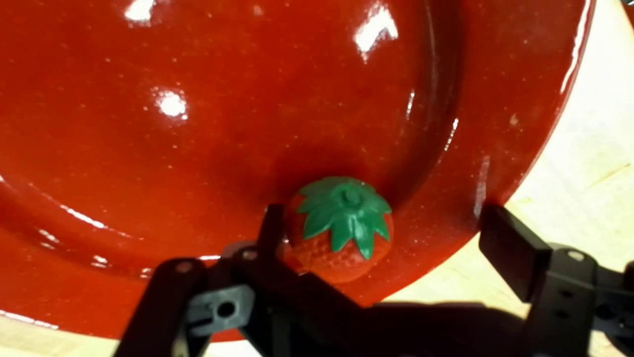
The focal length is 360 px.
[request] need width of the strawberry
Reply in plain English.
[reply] Side to side, the width of the strawberry is about 4.1 cm.
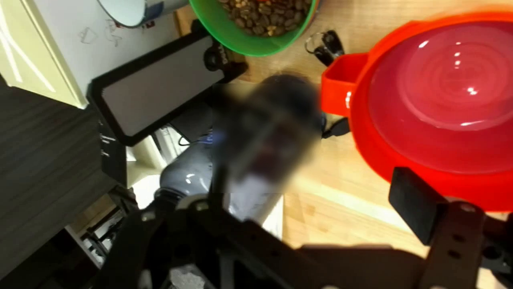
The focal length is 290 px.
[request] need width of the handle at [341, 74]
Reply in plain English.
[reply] Side to side, the width of the handle at [341, 74] is about 2.6 cm.
